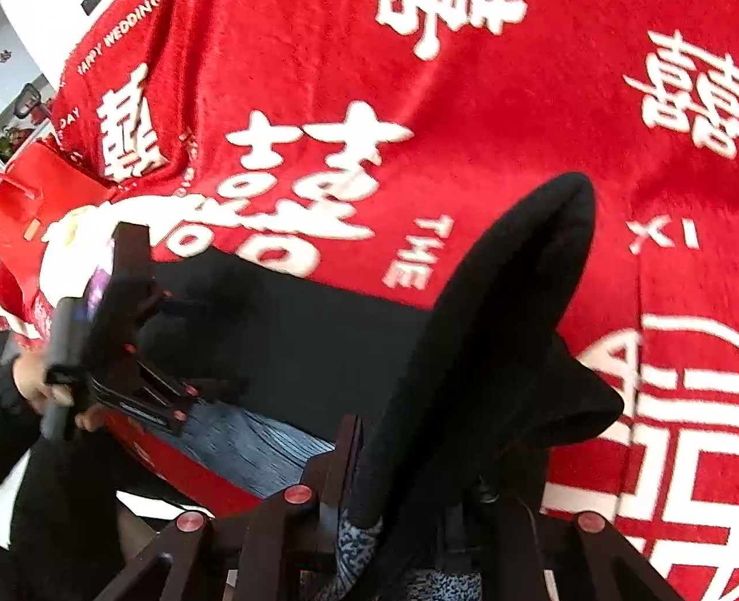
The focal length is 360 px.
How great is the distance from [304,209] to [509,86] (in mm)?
292

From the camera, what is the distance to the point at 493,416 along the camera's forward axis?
64mm

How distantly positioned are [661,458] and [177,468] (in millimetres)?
455

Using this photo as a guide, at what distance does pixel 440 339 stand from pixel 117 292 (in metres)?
0.200

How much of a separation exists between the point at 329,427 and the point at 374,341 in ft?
0.242

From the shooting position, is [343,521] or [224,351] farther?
[224,351]

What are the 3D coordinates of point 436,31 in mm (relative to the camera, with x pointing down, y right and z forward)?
(-325, 73, 333)

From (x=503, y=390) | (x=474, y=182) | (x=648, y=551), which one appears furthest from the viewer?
(x=474, y=182)

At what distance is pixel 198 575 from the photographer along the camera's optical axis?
0.162 ft

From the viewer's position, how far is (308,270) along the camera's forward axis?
0.358 meters

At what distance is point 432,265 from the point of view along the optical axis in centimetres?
32.2

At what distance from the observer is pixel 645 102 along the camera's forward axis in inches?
10.81

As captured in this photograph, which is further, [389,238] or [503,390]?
[389,238]

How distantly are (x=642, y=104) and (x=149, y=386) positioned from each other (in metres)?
0.565

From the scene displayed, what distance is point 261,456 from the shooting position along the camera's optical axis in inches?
9.55

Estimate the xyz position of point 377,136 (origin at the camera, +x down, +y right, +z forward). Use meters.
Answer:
(-0.223, 0.008, 0.449)

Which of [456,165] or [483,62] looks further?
[456,165]

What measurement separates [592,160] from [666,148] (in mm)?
104

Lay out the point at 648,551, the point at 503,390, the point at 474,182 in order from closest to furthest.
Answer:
the point at 503,390
the point at 648,551
the point at 474,182

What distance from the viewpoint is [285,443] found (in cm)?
24.1

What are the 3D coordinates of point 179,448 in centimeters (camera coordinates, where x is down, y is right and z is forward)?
(13.1, -17.8, 27.6)

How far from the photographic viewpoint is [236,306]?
1.088ft

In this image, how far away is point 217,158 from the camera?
0.622 m
